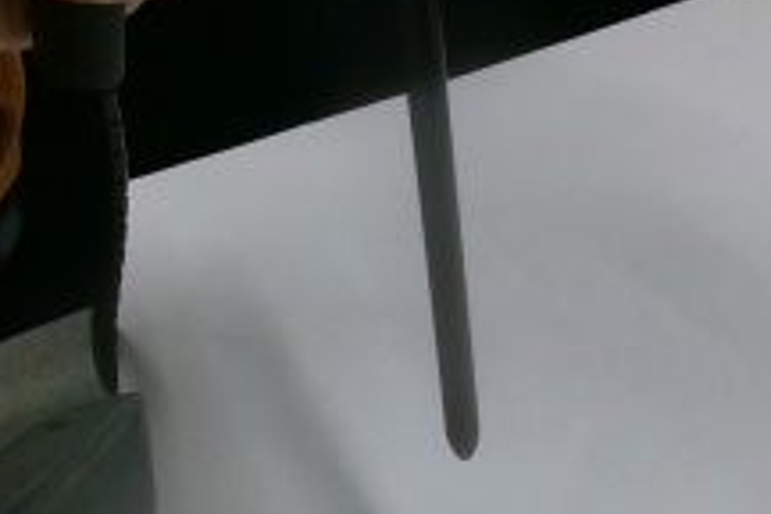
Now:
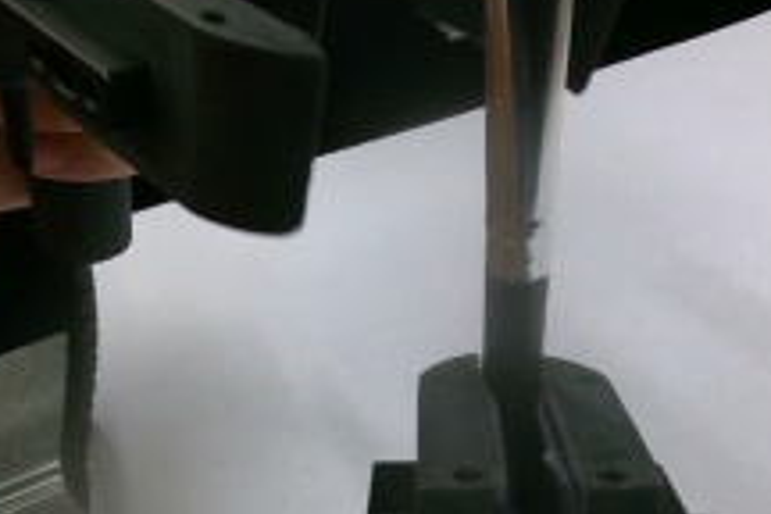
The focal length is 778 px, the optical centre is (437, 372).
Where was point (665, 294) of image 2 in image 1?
[666, 234]
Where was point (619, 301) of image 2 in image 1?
[622, 242]
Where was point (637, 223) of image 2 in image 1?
[639, 170]
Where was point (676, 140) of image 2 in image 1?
[678, 92]
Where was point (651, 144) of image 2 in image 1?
[653, 97]
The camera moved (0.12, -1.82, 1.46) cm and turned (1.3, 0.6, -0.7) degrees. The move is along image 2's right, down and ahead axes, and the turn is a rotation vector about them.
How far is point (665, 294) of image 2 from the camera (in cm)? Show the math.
In image 1: (666, 234)
Lens distortion: small
Without the rotation = (666, 234) rotated by (-1.3, -0.6, 0.7) degrees = (658, 255)
Shift in y = 255 − 294 = -39 px
Pixels from centre = 255 − 372 = -117 px
Depth = (focal length × move down − pixels from centre × move ahead) / shift = (778 × (-1.82) − (-117) × 1.46) / (-39) = (-1415.96 − (-170.82)) / (-39) = -1245.14 / (-39) = 31.9 cm
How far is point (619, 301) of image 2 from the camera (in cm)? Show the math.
In image 1: (622, 242)
Lens distortion: small
Without the rotation = (622, 242) rotated by (-1.3, -0.6, 0.7) degrees = (614, 263)
Shift in y = 263 − 301 = -38 px
Pixels from centre = 263 − 372 = -109 px
Depth = (focal length × move down − pixels from centre × move ahead) / shift = (778 × (-1.82) − (-109) × 1.46) / (-38) = (-1415.96 − (-159.14)) / (-38) = -1256.82 / (-38) = 33.1 cm
